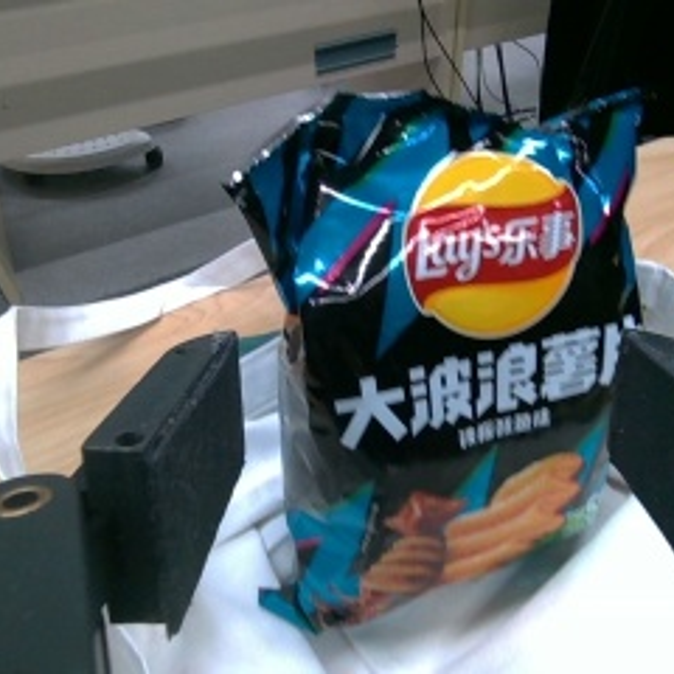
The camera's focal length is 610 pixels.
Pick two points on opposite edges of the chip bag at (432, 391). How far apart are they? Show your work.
Actual span ≈ 16.9 cm
Edges: (432, 99), (432, 585)
Span in pixels = 585 - 99 = 486 px
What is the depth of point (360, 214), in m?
0.182
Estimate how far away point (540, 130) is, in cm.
20.3
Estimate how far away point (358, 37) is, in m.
1.403
